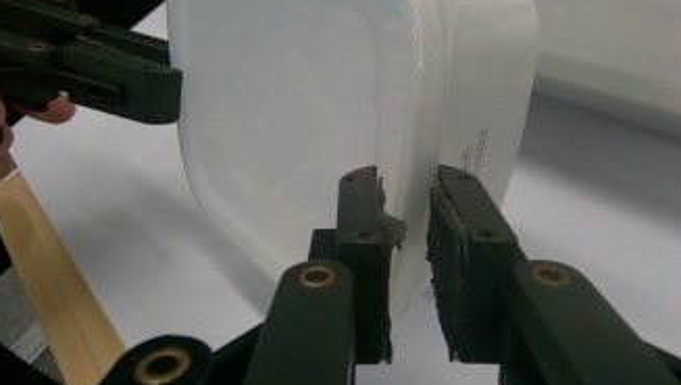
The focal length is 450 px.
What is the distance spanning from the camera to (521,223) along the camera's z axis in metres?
0.204

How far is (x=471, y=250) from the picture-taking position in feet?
0.241

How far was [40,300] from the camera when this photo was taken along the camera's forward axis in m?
0.322

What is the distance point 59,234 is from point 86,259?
0.137ft

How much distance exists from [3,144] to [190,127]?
0.085 meters

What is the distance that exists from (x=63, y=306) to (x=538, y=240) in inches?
11.67

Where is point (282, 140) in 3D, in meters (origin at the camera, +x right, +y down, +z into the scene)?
(-0.021, -0.019, 0.167)

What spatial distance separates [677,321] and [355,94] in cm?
14.7

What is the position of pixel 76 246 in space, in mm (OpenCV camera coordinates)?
(-175, 36, 310)

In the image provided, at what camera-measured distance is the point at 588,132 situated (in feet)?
0.705

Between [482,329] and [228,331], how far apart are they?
182 mm

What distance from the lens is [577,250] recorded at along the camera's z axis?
7.41 inches

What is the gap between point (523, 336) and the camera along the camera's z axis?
63mm

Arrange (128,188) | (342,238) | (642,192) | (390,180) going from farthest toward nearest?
(128,188)
(642,192)
(390,180)
(342,238)

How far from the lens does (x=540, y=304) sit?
61 mm

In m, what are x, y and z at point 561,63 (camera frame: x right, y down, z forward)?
(0.114, -0.066, 0.224)

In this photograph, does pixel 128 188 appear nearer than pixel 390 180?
No

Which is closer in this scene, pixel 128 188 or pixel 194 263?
pixel 194 263

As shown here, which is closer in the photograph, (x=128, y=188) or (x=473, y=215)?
(x=473, y=215)

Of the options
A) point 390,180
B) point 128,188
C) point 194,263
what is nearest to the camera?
point 390,180

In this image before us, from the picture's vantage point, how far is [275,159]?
171 millimetres

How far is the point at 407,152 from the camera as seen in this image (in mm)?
103
